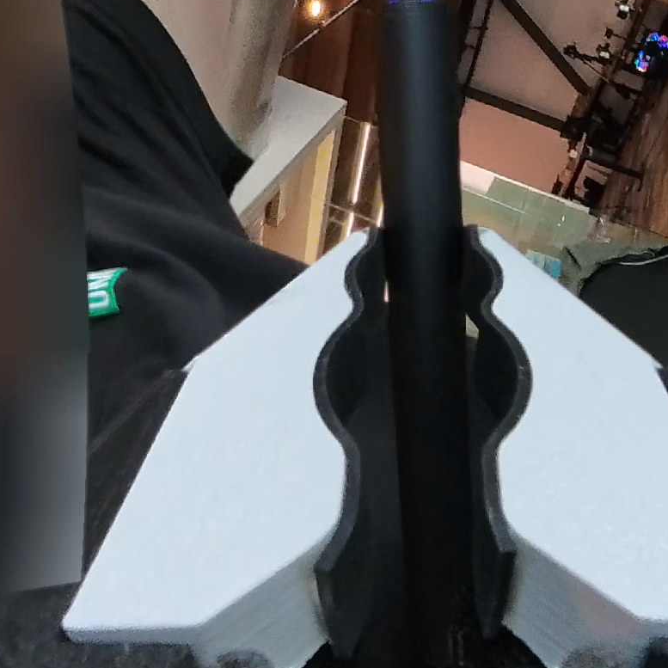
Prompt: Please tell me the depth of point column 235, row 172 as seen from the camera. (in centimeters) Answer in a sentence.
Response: Looking through the camera, point column 235, row 172 is about 44.8 centimeters away.

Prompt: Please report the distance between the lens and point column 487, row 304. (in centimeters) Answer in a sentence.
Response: Point column 487, row 304 lies at roughly 10.7 centimeters from the camera.

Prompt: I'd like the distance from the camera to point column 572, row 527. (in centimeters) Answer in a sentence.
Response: Point column 572, row 527 sits 7.1 centimeters from the camera.

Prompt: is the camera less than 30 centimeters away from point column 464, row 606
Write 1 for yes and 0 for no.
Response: 1

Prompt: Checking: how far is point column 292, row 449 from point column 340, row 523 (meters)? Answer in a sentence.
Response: Point column 292, row 449 and point column 340, row 523 are 0.012 meters apart.

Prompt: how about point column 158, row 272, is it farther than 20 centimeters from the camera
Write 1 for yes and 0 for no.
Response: 1

